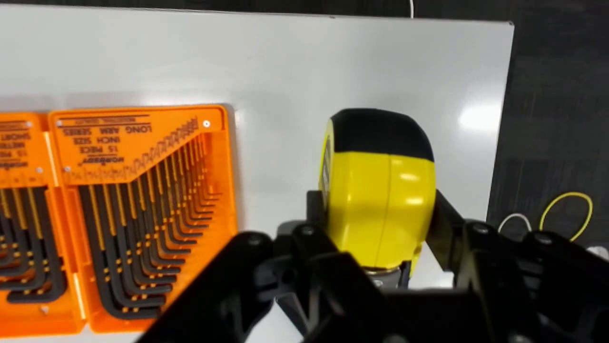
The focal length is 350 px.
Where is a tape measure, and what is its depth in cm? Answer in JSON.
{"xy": [377, 173], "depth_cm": 14.0}
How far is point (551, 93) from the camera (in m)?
1.360
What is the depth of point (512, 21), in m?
1.293
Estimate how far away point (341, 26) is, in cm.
26.8
